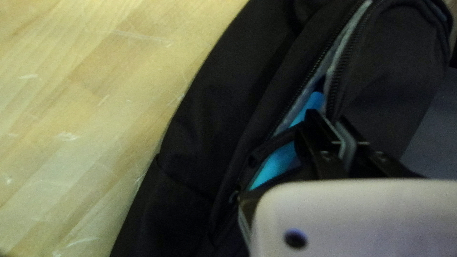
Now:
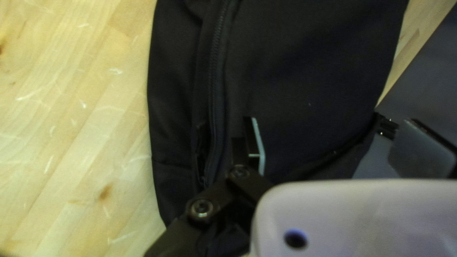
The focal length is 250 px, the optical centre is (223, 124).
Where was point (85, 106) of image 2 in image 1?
[10, 180]
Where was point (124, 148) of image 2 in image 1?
[62, 231]
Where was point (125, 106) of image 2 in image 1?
[73, 179]
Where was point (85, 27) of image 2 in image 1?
[31, 78]
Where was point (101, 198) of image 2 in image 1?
out of view
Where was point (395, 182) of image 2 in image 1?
on the gripper
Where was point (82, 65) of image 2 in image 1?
[17, 128]
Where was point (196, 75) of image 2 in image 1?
moved
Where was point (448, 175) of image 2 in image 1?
on the gripper
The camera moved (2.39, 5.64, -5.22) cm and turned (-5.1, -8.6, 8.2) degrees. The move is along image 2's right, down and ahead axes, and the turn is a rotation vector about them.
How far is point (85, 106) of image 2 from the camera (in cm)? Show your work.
In image 1: (10, 180)
Lens distortion: small
With the camera's turn undone = (10, 180) rotated by (5.1, 8.6, -8.2) degrees = (78, 176)
Shift in y = 176 - 106 = 70 px
Pixels from centre = 176 - 124 = 52 px
Depth = (focal length · move down - pixels from centre · move ahead) / shift = (250 · 5.64 - 52 · (-5.22)) / 70 = (1410 - (-271.44)) / 70 = 1681.44 / 70 = 24.0 cm
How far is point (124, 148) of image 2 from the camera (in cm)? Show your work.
In image 1: (62, 231)
Lens distortion: small
With the camera's turn undone = (62, 231) rotated by (5.1, 8.6, -8.2) degrees = (128, 216)
Shift in y = 216 - 148 = 68 px
Pixels from centre = 216 - 124 = 92 px
Depth = (focal length · move down - pixels from centre · move ahead) / shift = (250 · 5.64 - 92 · (-5.22)) / 68 = (1410 - (-480.24)) / 68 = 1890.24 / 68 = 27.8 cm
